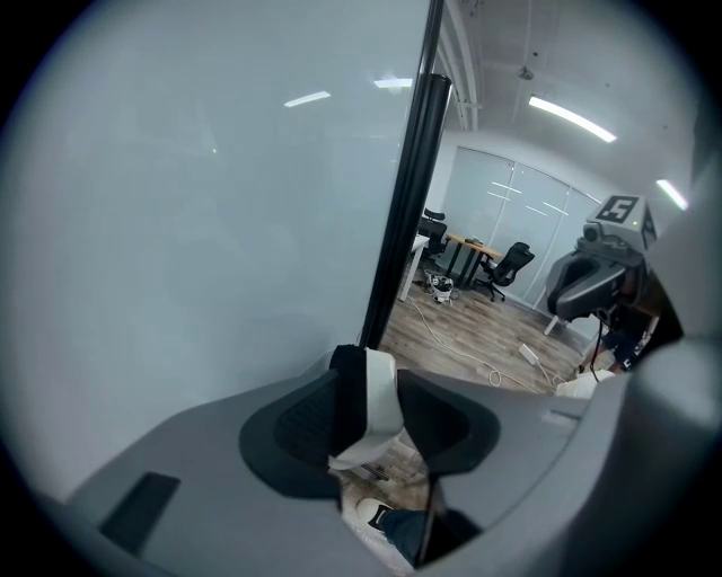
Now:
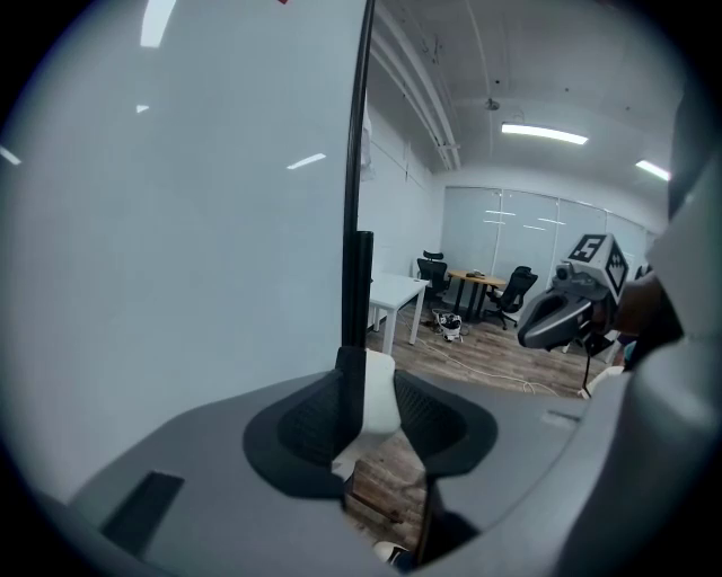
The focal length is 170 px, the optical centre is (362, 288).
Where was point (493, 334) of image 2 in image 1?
[481, 303]
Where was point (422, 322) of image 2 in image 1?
[414, 281]
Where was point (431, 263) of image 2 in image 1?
[431, 222]
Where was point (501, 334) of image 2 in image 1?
[489, 304]
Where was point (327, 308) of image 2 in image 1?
[391, 142]
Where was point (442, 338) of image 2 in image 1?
[432, 299]
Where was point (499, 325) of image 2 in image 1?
[487, 295]
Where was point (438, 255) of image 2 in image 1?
[439, 215]
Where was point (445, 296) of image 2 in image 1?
[438, 259]
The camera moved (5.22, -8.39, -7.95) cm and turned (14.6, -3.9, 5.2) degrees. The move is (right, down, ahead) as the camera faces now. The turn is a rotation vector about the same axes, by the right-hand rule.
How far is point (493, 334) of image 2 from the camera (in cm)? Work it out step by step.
In image 1: (481, 303)
Lens distortion: too large to triangulate
Estimated depth ~ 223.7 cm
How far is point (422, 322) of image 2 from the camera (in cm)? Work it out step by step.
In image 1: (414, 281)
Lens distortion: small
With the camera's turn undone = (414, 281) rotated by (-14.6, 3.9, -5.2) degrees = (429, 320)
Parallax in x = 429 - 422 = 7 px, too small to triangulate
Estimated depth ~ 252.2 cm
